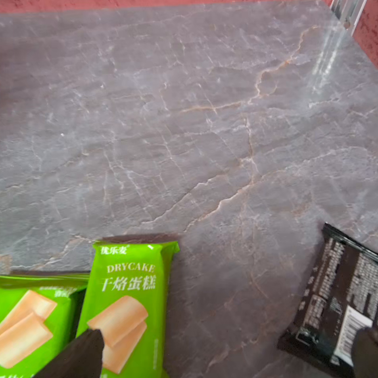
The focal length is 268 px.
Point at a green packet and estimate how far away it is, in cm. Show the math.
Pixel: (132, 311)
Edges: (80, 315), (164, 318)
Span in the image = √((164 − 80)² + (318 − 315)²) = 84 px
Real span ≈ 4.3 cm
Depth = focal length × real span ÷ span in the image = 268 × 4.3 ÷ 84 = 13.7 cm
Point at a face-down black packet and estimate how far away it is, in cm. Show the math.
Pixel: (347, 303)
Edges: (319, 369), (366, 246)
Span in the image = √((366 − 319)² + (369 − 246)²) = 132 px
Real span ≈ 7.5 cm
Depth = focal length × real span ÷ span in the image = 268 × 7.5 ÷ 132 = 15.2 cm
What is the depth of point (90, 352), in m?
0.089
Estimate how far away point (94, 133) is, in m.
0.225
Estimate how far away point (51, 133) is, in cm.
22.1
